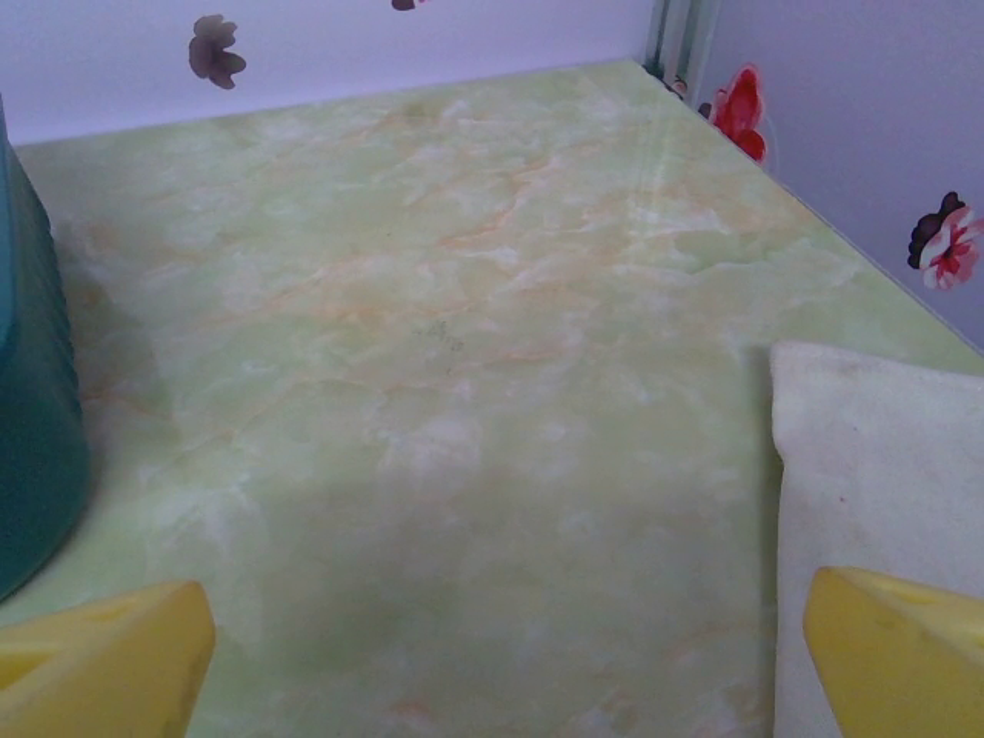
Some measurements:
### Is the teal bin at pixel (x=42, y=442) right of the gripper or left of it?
Left.

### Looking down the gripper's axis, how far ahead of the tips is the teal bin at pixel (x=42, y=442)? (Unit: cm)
6.3 centimetres.

